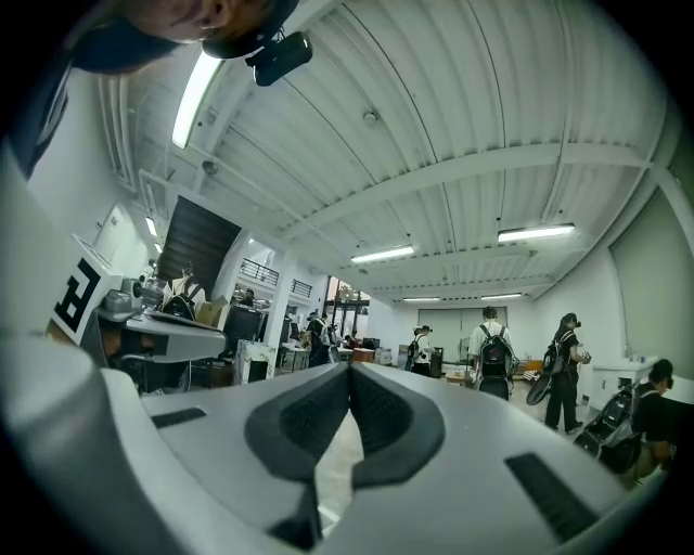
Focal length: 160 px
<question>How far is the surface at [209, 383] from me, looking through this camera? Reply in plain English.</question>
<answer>It's roughly 5.9 feet from the lens.</answer>
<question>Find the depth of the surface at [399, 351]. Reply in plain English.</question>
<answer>Close to 20.6 feet.</answer>
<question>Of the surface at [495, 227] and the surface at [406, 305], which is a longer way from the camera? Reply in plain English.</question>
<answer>It's the surface at [406, 305].</answer>
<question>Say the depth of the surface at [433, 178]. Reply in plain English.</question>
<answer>4.8 feet or so.</answer>
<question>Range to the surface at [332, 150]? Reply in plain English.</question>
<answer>It's 5.0 feet away.</answer>
